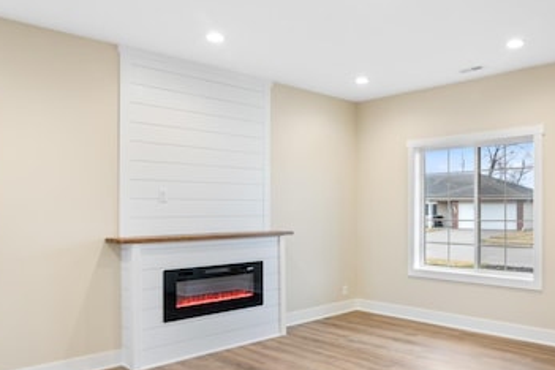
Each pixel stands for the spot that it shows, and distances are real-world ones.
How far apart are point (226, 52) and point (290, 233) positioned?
1.94 meters

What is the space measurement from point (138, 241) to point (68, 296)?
722 millimetres

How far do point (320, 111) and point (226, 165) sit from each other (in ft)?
5.23

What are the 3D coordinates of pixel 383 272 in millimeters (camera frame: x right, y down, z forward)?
(1398, 1154, 6165)

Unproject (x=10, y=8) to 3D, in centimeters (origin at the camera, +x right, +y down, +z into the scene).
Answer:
(-188, -124, 408)

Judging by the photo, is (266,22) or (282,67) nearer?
(266,22)

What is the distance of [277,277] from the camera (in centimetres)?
534

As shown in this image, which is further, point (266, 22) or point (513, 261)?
point (513, 261)

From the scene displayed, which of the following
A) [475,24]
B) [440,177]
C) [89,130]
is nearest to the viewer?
[475,24]

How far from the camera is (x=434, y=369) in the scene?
12.6ft

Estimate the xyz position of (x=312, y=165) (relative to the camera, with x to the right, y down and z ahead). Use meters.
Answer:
(0.46, -0.23, 6.18)

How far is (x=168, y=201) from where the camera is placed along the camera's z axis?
4944mm

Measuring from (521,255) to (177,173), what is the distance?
146 inches

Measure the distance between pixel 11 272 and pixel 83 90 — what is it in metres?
1.60

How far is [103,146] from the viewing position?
4632mm

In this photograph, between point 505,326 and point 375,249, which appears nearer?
point 505,326

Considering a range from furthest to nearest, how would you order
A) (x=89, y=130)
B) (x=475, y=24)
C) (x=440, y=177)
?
(x=440, y=177)
(x=89, y=130)
(x=475, y=24)

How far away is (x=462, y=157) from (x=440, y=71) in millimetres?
1095

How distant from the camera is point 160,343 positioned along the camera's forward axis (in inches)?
176

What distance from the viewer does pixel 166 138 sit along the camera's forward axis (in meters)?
4.99

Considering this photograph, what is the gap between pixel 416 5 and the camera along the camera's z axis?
11.7ft

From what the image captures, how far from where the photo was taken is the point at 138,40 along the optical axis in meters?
4.64

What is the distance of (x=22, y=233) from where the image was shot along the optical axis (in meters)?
4.17
